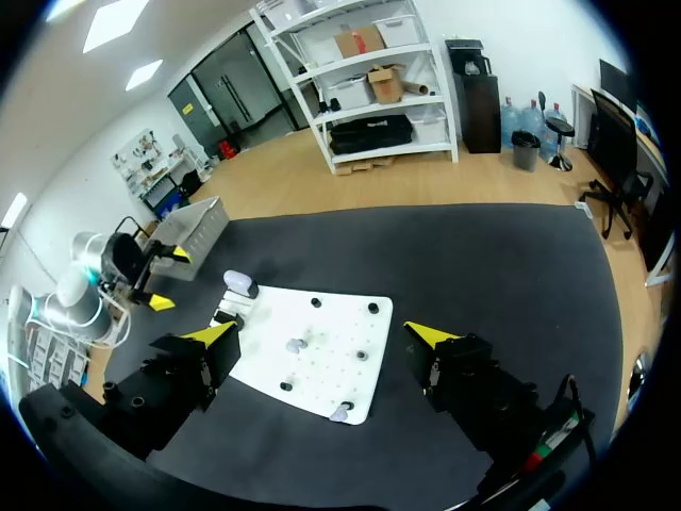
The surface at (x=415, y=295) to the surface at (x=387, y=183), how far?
1560 mm
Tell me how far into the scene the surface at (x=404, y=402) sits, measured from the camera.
185 mm
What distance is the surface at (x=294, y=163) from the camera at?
2563 mm
